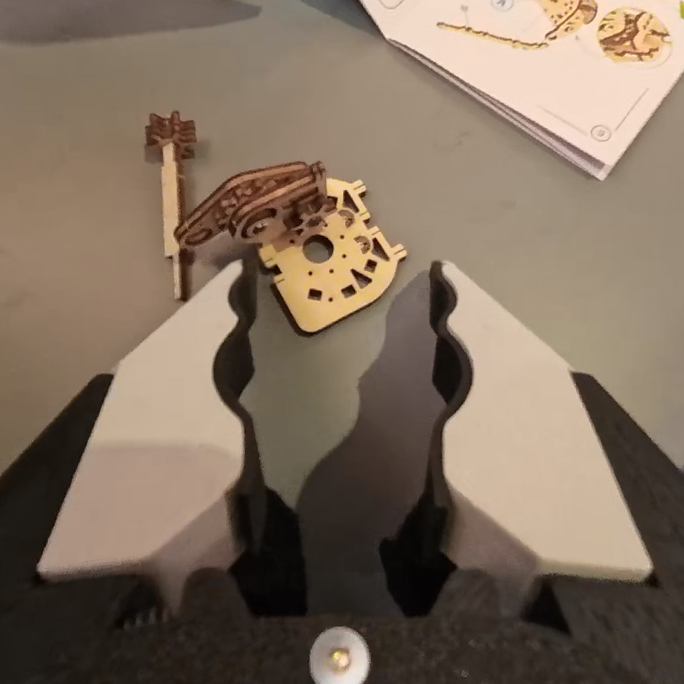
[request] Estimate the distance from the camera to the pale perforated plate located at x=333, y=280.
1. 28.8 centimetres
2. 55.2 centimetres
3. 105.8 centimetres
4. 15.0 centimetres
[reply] 4
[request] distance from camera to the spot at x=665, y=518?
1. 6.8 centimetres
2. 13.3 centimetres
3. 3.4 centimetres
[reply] 1
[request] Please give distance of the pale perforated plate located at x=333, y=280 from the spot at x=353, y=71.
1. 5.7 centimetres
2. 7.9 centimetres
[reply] 2
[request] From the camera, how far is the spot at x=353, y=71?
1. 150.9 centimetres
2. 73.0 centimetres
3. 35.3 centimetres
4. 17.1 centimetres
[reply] 4
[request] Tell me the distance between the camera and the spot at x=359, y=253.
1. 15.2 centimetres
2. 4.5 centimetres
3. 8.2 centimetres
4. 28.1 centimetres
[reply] 1
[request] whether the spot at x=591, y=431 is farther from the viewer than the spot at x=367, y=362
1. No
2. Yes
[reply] 1
